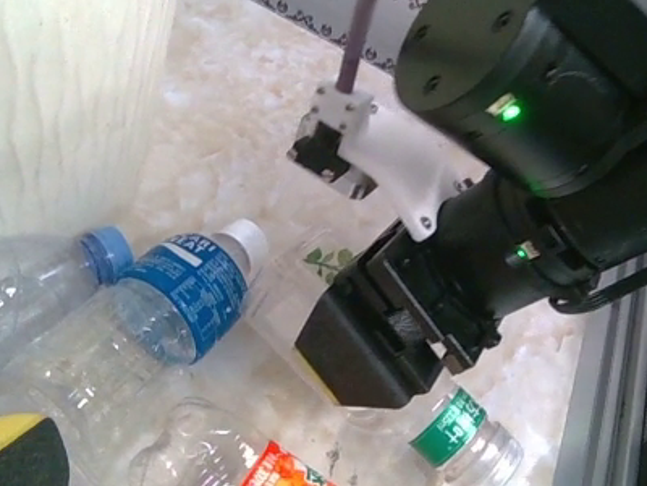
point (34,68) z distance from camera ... 11.0 inches
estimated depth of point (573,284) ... 9.4 inches
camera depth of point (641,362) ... 18.7 inches
